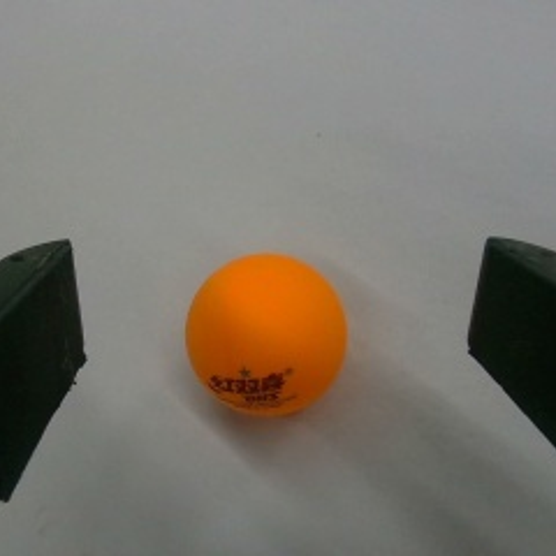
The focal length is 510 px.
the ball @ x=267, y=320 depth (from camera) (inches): 4.4
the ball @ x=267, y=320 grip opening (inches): 1.5
